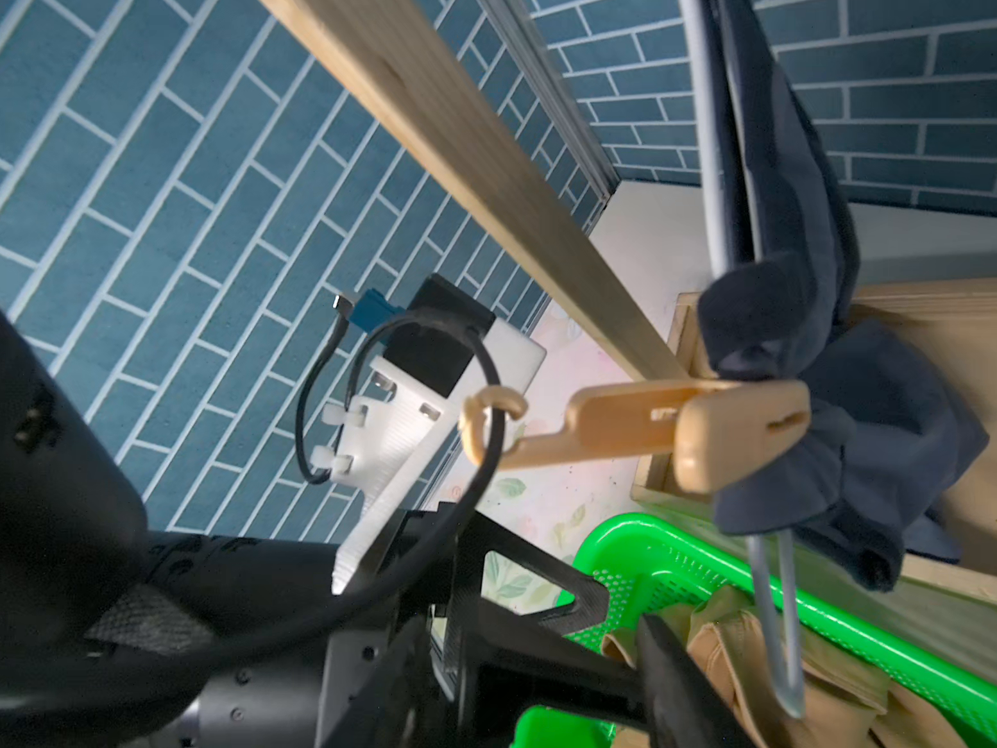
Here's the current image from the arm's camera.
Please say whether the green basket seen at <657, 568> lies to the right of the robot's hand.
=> Yes
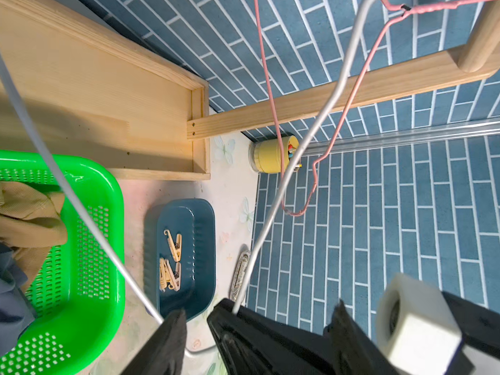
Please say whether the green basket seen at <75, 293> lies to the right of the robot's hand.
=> No
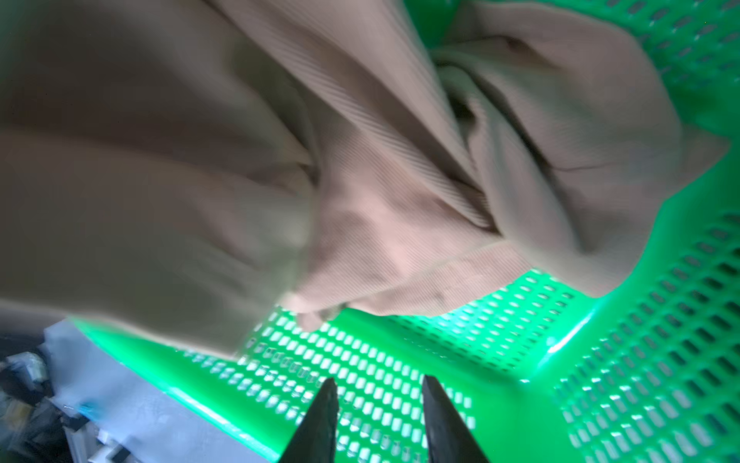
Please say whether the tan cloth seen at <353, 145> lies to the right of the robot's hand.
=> No
